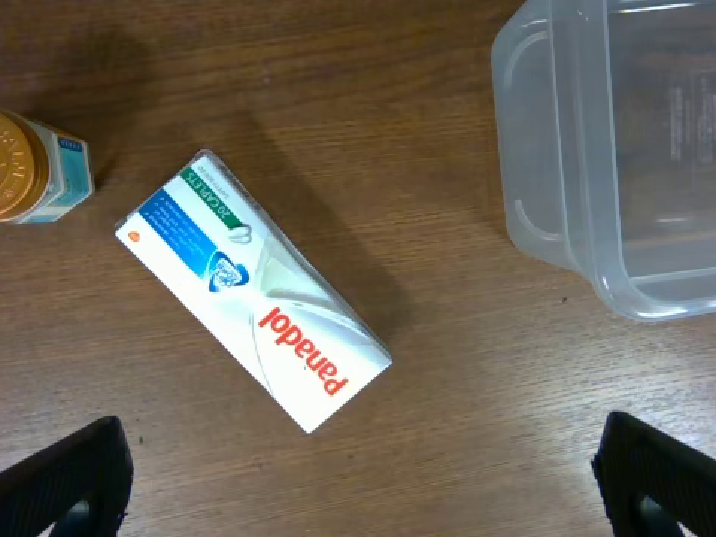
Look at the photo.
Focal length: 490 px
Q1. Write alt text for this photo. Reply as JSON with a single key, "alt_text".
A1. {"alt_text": "View from a gripper camera of a Panadol box on a wooden surface, with a gold-lidded jar and a clear plastic container partly in view."}

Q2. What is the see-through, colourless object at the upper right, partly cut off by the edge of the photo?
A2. A clear plastic container

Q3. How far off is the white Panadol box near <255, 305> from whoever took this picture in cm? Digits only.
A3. 20.5

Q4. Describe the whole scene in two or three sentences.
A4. A white Panadol box lies at an angle on a brown wooden surface, with a small gold-lidded jar at the left edge and a clear plastic container at the upper right. Two black gripper fingers reach in from the lower left and lower right corners.

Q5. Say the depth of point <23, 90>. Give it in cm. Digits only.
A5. 21.4

